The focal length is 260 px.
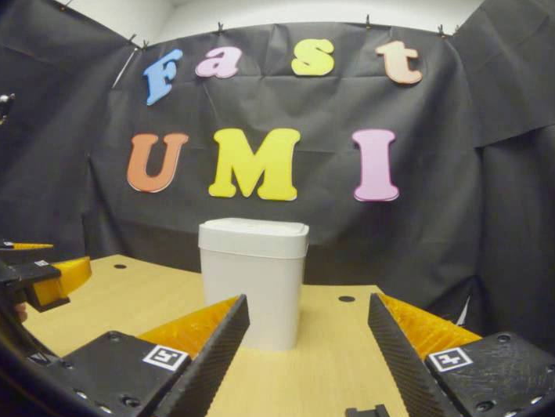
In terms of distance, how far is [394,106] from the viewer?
33.17 inches

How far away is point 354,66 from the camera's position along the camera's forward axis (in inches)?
35.08

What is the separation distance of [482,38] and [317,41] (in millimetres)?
775

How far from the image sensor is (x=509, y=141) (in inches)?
20.49

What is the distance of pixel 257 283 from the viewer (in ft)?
1.418

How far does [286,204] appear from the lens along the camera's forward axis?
94.9 cm

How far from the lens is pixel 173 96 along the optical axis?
1.026 meters

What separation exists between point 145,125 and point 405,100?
1194mm

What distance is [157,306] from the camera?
0.609 metres

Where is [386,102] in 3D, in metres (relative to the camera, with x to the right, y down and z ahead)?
(0.434, -0.488, 0.857)

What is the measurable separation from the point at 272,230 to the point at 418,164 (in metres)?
0.693

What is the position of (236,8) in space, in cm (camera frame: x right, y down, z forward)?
(-34.9, -145.9, 110.5)

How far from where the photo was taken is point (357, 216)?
0.876 metres

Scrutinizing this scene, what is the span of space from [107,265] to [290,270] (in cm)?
86.7

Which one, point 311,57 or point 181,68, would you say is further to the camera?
point 181,68

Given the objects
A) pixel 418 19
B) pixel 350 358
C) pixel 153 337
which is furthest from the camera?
pixel 418 19

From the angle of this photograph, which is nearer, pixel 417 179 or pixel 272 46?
pixel 417 179

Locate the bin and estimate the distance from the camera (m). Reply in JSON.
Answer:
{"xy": [253, 278], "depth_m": 0.432}
